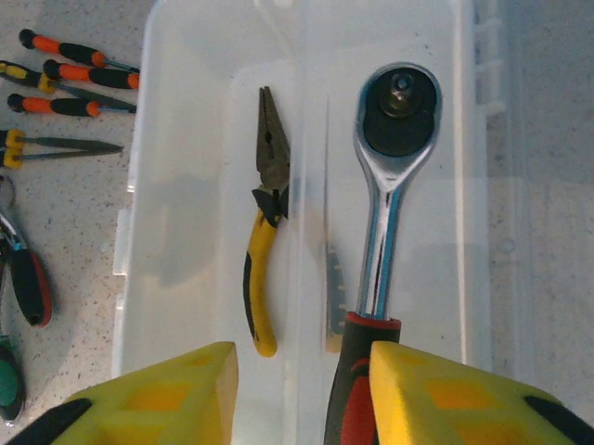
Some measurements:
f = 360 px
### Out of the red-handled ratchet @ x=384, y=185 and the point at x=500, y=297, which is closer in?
The red-handled ratchet @ x=384, y=185.

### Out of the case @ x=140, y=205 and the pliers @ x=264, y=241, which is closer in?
The case.

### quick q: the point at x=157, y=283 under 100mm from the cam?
No.

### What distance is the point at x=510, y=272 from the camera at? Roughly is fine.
18cm.

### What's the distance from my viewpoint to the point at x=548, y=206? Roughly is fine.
18cm.

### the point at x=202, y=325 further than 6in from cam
Yes.

